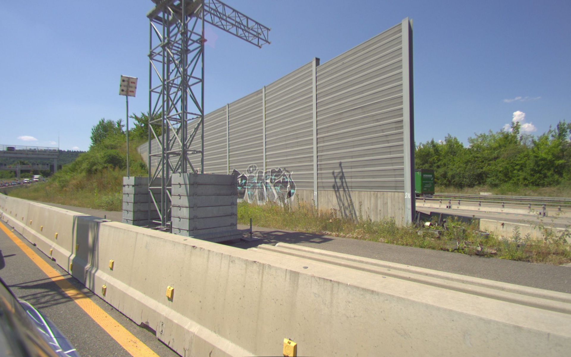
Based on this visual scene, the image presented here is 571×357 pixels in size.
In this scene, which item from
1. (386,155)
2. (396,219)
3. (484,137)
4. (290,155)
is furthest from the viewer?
(484,137)

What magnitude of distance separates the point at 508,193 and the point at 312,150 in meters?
39.0

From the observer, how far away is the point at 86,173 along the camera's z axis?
2999 cm

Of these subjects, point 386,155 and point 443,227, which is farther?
point 386,155

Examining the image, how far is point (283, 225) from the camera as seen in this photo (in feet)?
32.0

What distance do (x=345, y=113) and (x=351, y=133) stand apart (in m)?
0.74

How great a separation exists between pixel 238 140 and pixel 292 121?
204 inches

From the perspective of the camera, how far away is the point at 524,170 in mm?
38527

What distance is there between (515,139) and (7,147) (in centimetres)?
8119

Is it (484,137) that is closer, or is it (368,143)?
(368,143)

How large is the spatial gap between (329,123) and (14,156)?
62233 mm

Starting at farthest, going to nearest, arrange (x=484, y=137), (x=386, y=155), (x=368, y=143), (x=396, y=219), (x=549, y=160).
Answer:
(x=484, y=137) → (x=549, y=160) → (x=368, y=143) → (x=386, y=155) → (x=396, y=219)

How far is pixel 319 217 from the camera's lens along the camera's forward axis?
36.5 feet

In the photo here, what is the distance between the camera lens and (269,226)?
975cm

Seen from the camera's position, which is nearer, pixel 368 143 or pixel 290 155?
pixel 368 143

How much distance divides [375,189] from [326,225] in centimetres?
185

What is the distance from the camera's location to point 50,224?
244 inches

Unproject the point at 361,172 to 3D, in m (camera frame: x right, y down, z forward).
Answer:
(2.58, -0.17, 9.51)

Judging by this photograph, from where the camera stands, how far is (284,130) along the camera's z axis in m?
13.3

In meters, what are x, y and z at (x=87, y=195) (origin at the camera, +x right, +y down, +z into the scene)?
(-15.39, 1.38, 23.55)

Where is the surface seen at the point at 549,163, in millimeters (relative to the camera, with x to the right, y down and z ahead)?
(32649, -1698, 36128)

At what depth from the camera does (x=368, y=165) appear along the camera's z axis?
9.26 metres

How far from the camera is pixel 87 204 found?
18.7 m
